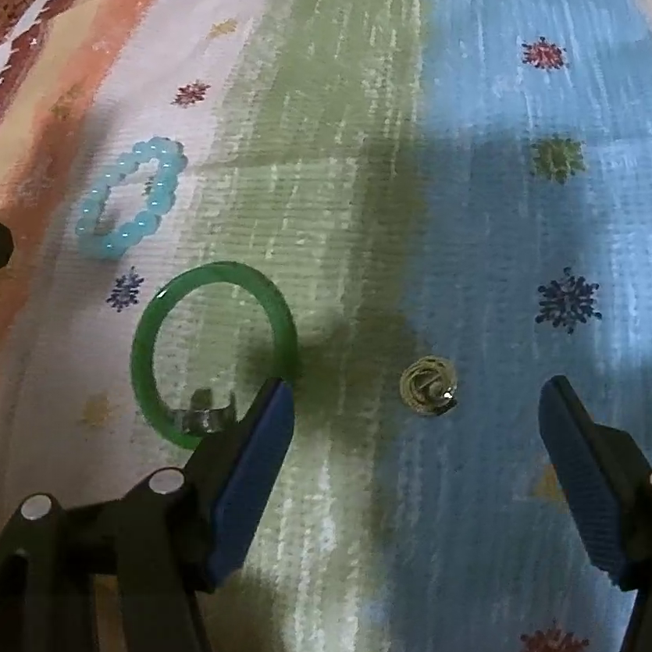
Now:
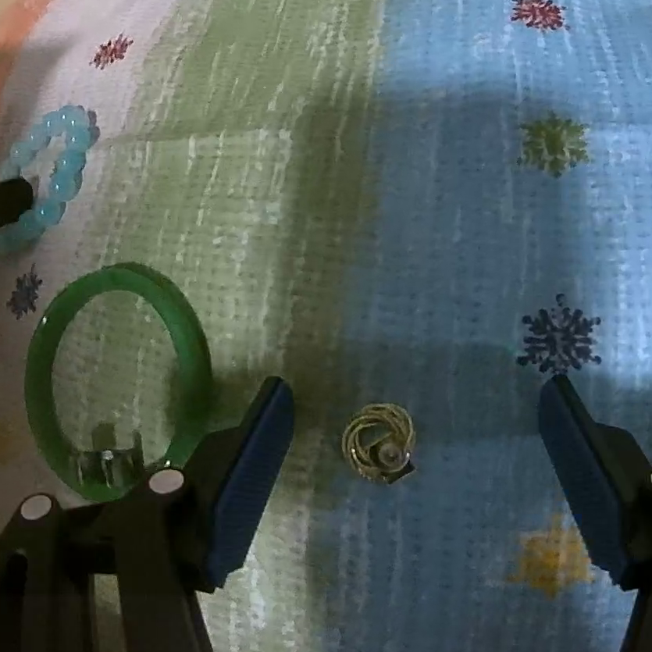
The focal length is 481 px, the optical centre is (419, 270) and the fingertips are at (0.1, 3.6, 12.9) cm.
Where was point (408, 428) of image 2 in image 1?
[451, 375]
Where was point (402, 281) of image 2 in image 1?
[446, 265]
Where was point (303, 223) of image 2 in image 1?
[368, 227]
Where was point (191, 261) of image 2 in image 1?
[279, 258]
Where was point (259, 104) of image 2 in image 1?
[327, 137]
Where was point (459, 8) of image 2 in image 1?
[481, 55]
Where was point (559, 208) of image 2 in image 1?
[564, 206]
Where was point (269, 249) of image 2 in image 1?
[343, 247]
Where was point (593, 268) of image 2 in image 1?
[593, 247]
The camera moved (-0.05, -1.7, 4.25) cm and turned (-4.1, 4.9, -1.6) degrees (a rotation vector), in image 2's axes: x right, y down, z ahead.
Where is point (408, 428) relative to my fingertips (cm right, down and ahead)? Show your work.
In image 1: (451, 375)
Lens distortion: small
With the camera's turn undone = (451, 375) rotated by (4.1, -4.9, 1.6) degrees = (407, 340)
Shift in y = 340 - 428 = -88 px
Pixels from centre = 340 - 270 = 70 px
Depth = (focal length · move down - pixels from centre · move ahead) / shift = (481 · (-1.7) - 70 · 4.25) / (-88) = (-817.7 - 297.5) / (-88) = -1115.2 / (-88) = 12.7 cm
Right of the camera ≈ -0.3 cm
Down from the camera ≈ 4.4 cm
Offset = (right, down, depth) - fingertips = (-0.3, 4.4, 12.7) - (0.1, 3.6, 12.9) = (-0.4, 0.8, -0.2) cm
Between the fingers? yes
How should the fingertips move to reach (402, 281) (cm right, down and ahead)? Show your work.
In image 1: (446, 265)
Lens distortion: small
With the camera's turn undone = (446, 265) rotated by (4.1, -4.9, 1.6) degrees = (405, 231)
Shift in y = 231 - 281 = -50 px
Pixels from centre = 231 - 270 = -39 px
Depth = (focal length · move down - pixels from centre · move ahead) / shift = (481 · (-1.7) - (-39) · 4.25) / (-50) = (-817.7 - (-165.75)) / (-50) = -651.95 / (-50) = 13.0 cm
Right of the camera = (x - centre x) · depth / focal length = (402 - 419) · 13.0 / 481 = -0.5 cm
Down from the camera = (y - centre y) · depth / focal length = (281 - 270) · 13.0 / 481 = 0.3 cm
Offset = (right, down, depth) - fingertips = (-0.5, 0.3, 13.0) - (0.1, 3.6, 12.9) = (-0.6, -3.3, 0.1) cm
Between the fingers? no
